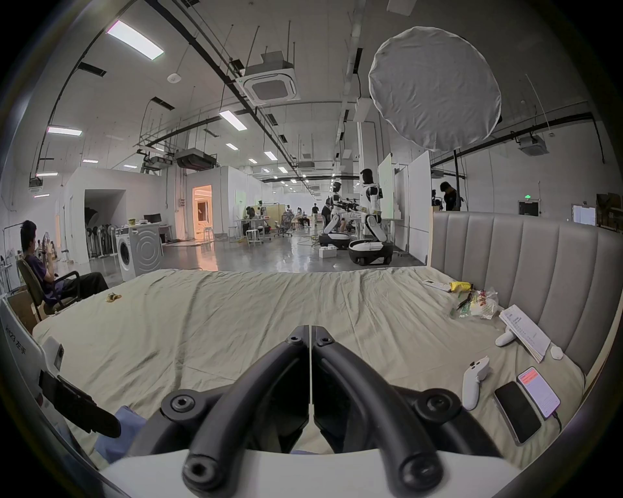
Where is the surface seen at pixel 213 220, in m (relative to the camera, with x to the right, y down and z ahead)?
(-3.893, -1.149, 6.573)

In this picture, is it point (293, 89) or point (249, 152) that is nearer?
point (293, 89)

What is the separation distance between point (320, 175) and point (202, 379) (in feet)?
25.464

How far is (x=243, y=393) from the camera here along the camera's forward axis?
50 mm

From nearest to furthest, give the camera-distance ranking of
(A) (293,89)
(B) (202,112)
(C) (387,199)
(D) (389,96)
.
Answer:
(D) (389,96) → (A) (293,89) → (C) (387,199) → (B) (202,112)

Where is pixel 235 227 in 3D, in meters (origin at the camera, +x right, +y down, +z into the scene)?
(-2.936, -0.851, 6.635)

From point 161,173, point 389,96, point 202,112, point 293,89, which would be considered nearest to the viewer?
point 389,96

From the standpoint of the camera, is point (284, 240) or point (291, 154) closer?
point (284, 240)

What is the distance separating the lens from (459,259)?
0.707 metres

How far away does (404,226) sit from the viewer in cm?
346.1

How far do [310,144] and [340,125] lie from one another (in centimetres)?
176.1

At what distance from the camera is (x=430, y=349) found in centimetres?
35.5

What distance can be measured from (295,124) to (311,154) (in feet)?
5.118

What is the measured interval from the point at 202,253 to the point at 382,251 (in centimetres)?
438.3

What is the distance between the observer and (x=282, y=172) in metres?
7.307

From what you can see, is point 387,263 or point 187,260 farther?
point 187,260

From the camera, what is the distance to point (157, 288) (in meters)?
0.738

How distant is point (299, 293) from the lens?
75.9 cm

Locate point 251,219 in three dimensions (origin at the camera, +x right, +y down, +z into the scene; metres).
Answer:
(-2.009, -0.992, 5.897)

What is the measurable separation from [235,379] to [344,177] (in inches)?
288.39

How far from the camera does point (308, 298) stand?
70.7 centimetres

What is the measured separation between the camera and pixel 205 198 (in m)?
6.609

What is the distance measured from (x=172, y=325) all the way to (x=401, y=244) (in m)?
3.949
